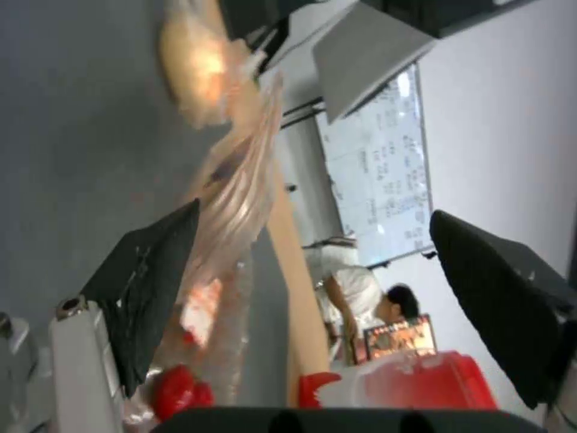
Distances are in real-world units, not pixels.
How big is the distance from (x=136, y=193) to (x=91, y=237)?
5.0 centimetres

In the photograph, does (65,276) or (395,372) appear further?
(395,372)

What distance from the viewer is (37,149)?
0.150 m

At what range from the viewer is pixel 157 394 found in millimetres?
172

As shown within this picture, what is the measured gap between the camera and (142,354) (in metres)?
0.083

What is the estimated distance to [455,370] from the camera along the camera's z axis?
36.1 centimetres

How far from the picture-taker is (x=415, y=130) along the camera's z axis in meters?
2.661

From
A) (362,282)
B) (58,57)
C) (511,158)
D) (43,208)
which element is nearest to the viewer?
(43,208)

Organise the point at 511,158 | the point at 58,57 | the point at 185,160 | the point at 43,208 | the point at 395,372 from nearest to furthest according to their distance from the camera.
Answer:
the point at 43,208
the point at 58,57
the point at 185,160
the point at 395,372
the point at 511,158

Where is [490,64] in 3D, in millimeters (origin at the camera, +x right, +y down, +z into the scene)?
(1665, -946, 2371)

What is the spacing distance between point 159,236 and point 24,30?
14.5 cm

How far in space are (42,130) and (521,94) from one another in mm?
3185

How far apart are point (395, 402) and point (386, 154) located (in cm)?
266.6

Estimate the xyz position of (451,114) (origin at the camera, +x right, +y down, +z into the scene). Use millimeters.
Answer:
(1436, -681, 2552)

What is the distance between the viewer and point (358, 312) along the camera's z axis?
84.24 inches

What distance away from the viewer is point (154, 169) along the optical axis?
0.796ft

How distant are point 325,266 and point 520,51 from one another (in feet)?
6.669

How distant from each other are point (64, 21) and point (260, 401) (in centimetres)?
32.9

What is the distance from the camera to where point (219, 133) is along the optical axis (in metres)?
0.396

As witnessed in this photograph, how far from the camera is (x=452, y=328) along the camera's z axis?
345.7 cm

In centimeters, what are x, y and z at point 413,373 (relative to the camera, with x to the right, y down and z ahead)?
(16.7, 15.6, 38.5)

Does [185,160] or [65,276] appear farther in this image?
[185,160]

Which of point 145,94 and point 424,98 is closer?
point 145,94
